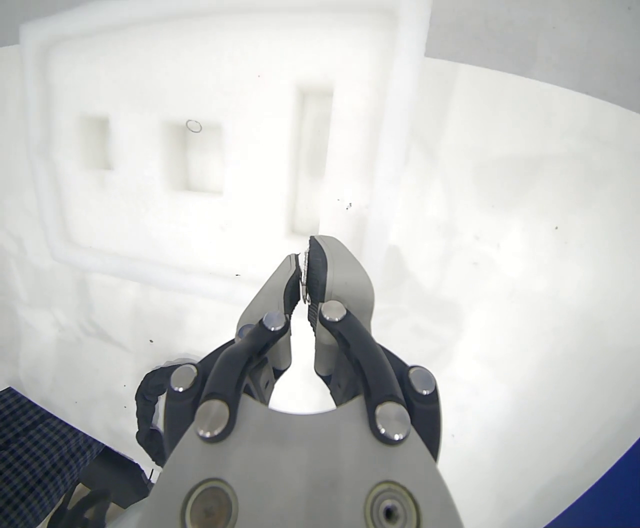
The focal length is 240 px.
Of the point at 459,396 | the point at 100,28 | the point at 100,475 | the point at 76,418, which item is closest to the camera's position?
the point at 100,28

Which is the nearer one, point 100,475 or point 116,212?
point 116,212

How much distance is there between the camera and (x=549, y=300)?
171 mm

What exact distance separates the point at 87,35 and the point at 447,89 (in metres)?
0.245

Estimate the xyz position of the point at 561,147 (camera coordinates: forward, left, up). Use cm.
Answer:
(14.0, -16.6, 7.1)

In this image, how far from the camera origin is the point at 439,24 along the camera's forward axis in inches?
5.20

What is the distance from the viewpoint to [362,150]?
141mm

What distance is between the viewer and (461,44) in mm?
133

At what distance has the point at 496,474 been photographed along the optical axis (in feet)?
0.762

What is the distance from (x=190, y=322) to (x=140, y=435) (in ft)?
0.708

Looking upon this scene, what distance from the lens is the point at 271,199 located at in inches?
6.45

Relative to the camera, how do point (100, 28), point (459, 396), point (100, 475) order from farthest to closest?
1. point (100, 475)
2. point (459, 396)
3. point (100, 28)

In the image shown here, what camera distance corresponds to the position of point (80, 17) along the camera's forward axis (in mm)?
136

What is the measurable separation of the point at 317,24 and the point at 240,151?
0.084 meters

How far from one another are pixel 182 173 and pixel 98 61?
0.096 meters

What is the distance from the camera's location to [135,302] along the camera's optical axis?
0.264 m

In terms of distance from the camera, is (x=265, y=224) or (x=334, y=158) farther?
(x=265, y=224)

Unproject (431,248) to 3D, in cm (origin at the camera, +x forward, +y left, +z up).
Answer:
(18.0, -9.3, 0.5)

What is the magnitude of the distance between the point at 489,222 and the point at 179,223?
23.2 centimetres

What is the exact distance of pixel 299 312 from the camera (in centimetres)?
22.4

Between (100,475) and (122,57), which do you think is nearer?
(122,57)

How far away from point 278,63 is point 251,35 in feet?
0.071

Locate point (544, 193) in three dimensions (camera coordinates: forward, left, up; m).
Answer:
(0.152, -0.162, 0.042)
